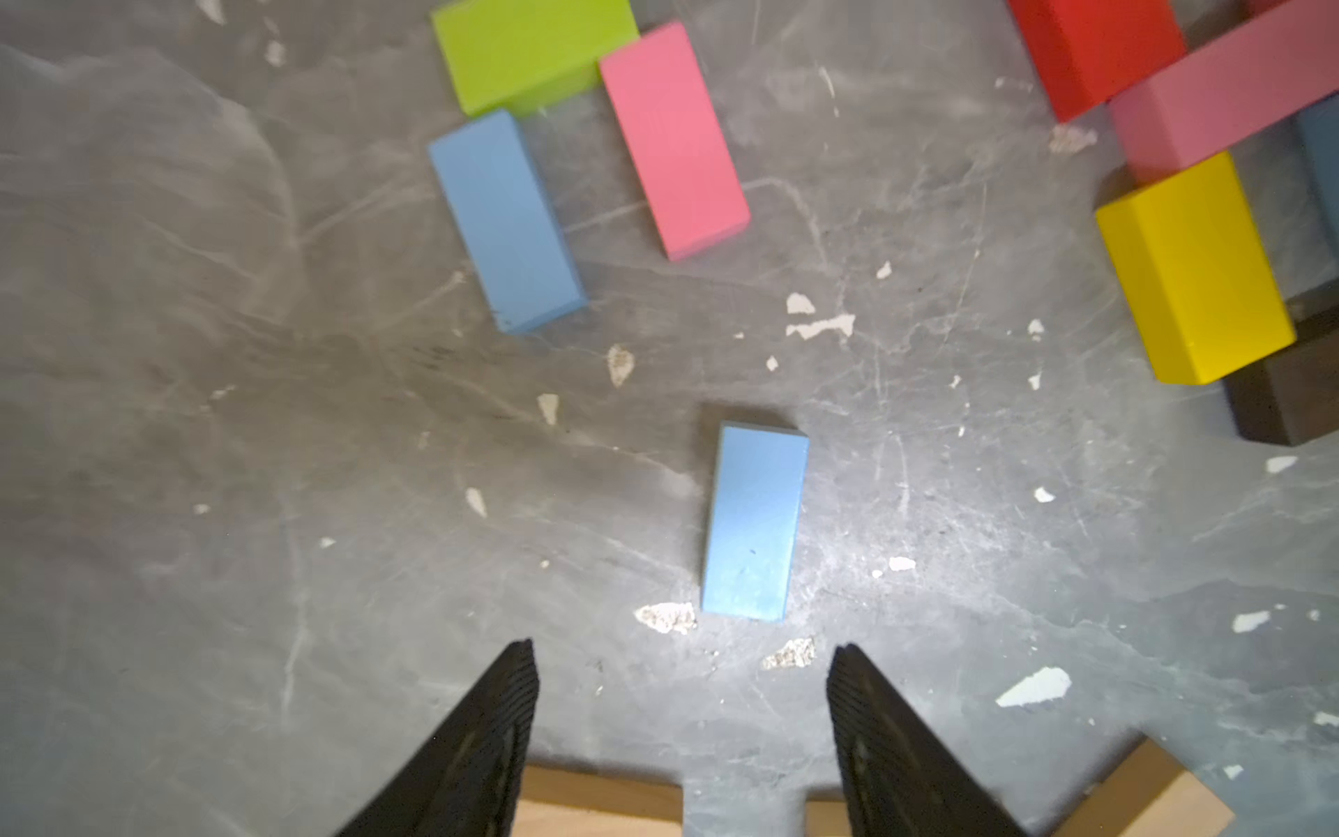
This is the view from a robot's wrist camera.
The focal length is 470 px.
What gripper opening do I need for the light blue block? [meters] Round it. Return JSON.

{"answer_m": 0.03}

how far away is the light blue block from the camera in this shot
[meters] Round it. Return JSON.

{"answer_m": 0.16}

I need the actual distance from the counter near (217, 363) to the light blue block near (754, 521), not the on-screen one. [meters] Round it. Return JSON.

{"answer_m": 0.20}

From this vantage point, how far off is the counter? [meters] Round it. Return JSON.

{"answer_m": 0.17}

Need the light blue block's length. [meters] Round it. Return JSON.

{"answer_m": 0.06}

